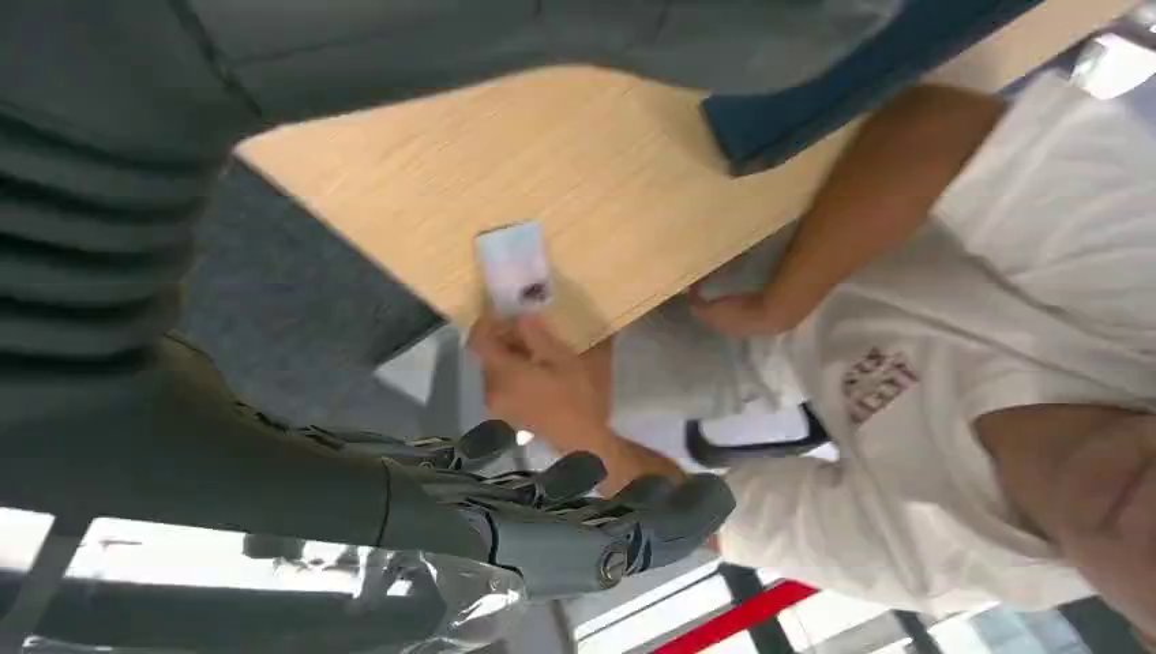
How wide should I open the fingers to get around the card at (x=513, y=267) (centimetres)?
around 5.9 centimeters
If I'm looking through this camera, how far away is the tabletop at (x=601, y=177) (centimetres)?
around 48.1 centimeters
Judging from the image, how far is the tabletop at (x=601, y=177) from the card at (x=513, y=267) (centimetres)?
around 10.9 centimeters
If I'm looking through this camera, how far away is the card at (x=513, y=267) (centimetres)?
around 51.7 centimeters
